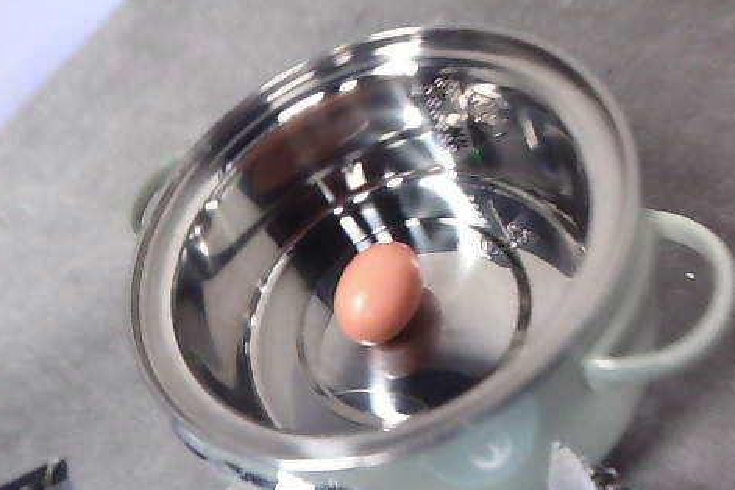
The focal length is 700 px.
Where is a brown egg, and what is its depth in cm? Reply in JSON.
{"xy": [379, 289], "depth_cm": 35.5}
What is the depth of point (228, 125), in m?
0.384
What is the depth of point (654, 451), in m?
0.347
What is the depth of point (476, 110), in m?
0.342
